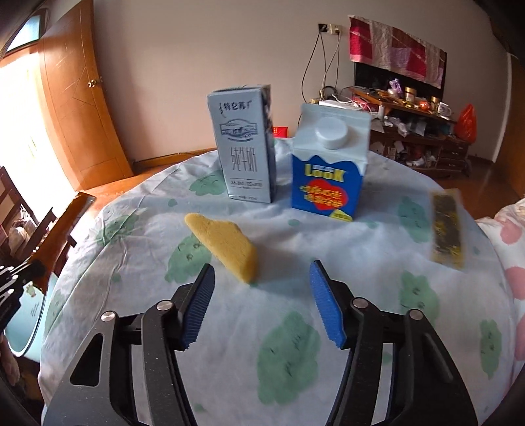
A gripper closing on the yellow sponge at 223,238 needs an opening of about 3 centimetres.
The blue carton at 332,138 appears at a camera distance of 16 centimetres.
By my estimate, the yellow sponge at 223,238 is 16 centimetres from the camera.
